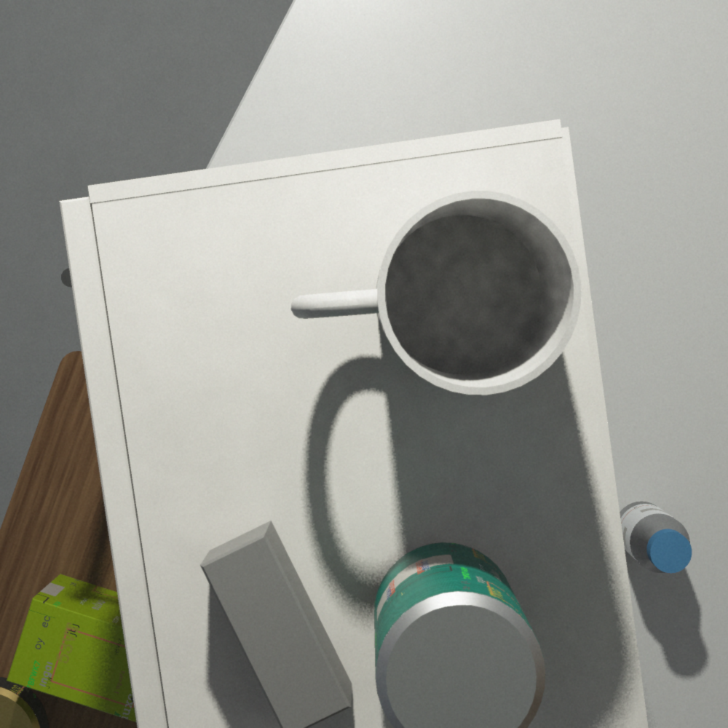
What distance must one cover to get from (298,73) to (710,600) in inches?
20.93

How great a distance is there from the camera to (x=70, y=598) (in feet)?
3.50

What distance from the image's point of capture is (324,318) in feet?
2.16

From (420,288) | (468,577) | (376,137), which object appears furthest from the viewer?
(376,137)

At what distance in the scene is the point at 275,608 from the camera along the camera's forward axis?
0.62 m

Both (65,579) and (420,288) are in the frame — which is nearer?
(420,288)

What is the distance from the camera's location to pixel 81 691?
1.03 metres

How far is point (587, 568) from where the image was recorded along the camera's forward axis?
66.4 cm

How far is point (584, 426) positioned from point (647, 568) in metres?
0.42

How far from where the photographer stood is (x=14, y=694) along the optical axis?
3.604ft

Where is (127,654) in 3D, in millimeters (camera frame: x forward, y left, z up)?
(666, 112, -138)

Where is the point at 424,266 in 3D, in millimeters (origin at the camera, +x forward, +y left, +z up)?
(654, -28, 45)

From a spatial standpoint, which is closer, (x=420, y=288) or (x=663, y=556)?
(x=420, y=288)

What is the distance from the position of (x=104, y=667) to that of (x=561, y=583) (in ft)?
1.58

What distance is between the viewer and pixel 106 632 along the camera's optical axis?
40.66 inches

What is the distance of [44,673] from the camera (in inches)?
40.71

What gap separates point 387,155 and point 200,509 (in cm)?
18.8
